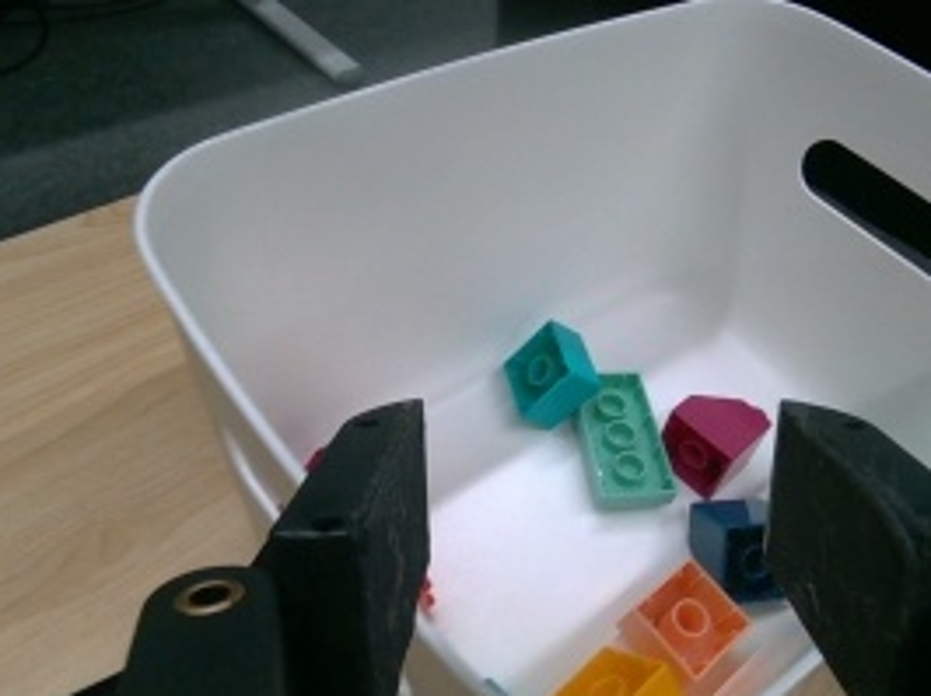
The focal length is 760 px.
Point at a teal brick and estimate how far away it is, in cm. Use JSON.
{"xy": [547, 372], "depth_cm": 31.5}
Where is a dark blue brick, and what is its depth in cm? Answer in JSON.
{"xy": [736, 540], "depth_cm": 27.4}
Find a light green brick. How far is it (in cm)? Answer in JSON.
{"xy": [624, 435], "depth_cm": 32.0}
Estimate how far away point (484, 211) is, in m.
0.28
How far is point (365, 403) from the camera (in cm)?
30.2
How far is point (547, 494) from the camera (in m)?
0.31
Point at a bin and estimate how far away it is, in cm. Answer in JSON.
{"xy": [397, 225], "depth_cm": 25.1}
